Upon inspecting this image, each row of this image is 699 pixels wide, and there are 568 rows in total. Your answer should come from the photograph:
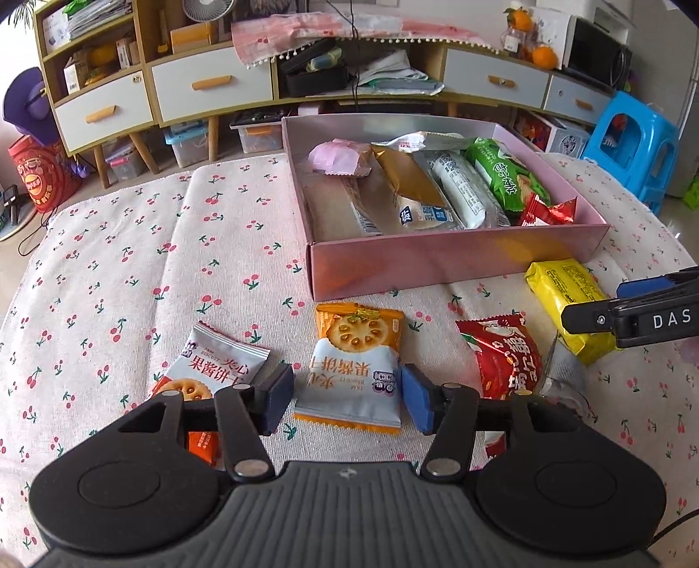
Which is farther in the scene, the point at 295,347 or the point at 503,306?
the point at 503,306

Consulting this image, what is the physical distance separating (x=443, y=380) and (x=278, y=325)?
0.095 m

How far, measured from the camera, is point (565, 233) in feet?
0.636

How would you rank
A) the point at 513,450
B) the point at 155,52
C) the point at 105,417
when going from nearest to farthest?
the point at 513,450 < the point at 105,417 < the point at 155,52

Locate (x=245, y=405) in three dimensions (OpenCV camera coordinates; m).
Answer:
(-0.031, 0.034, 0.094)

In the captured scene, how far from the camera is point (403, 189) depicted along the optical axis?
0.678 feet

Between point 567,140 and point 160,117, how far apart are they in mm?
1550

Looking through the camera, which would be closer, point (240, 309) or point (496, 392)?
point (496, 392)

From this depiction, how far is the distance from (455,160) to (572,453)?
0.259 metres

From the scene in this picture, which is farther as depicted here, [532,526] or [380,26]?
[380,26]

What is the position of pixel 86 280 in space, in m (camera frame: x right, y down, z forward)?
(-0.213, -0.014, 0.204)

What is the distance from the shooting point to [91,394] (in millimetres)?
147

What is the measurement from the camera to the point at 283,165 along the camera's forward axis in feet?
0.993

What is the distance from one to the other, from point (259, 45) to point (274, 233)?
814mm

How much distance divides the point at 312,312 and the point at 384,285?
1.81 inches

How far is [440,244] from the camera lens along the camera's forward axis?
0.580ft

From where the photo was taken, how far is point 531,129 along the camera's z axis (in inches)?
45.45

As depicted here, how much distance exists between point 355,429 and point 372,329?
0.166ft

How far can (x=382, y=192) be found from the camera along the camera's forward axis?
231mm

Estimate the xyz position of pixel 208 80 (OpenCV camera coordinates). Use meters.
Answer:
(-0.400, -0.626, 0.727)

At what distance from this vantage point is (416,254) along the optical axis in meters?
0.178

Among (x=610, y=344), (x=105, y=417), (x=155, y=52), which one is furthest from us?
(x=155, y=52)

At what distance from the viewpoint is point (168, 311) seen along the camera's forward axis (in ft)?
0.613
